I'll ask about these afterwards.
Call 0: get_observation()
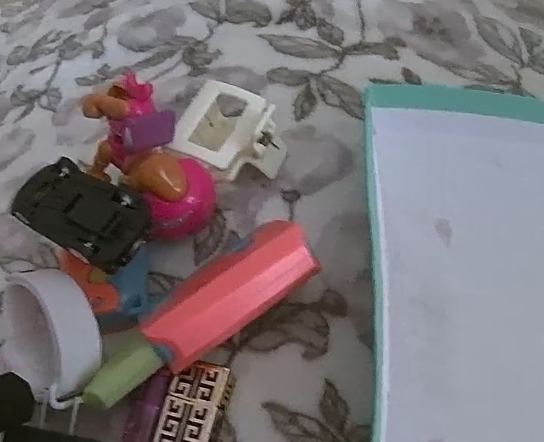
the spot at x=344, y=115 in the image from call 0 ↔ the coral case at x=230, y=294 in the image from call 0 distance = 13.6 cm.
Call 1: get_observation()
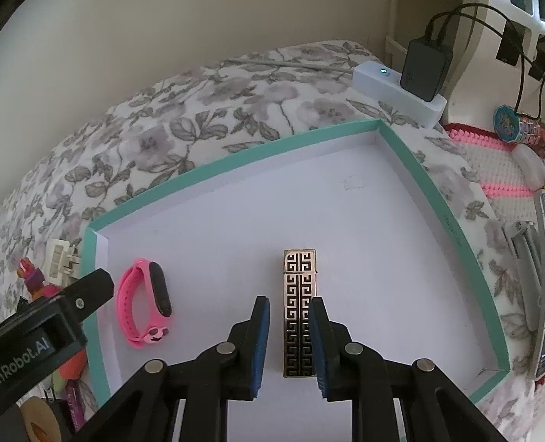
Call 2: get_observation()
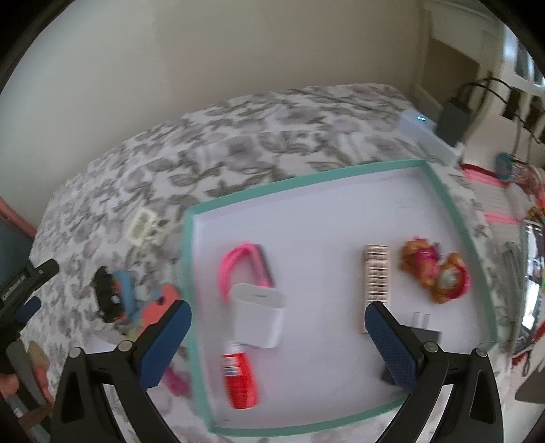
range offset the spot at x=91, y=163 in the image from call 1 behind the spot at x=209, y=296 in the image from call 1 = 10.0 cm.
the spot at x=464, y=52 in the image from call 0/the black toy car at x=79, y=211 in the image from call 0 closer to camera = The black toy car at x=79, y=211 in the image from call 0.
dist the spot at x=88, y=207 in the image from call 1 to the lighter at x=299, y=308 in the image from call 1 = 27.9 cm.
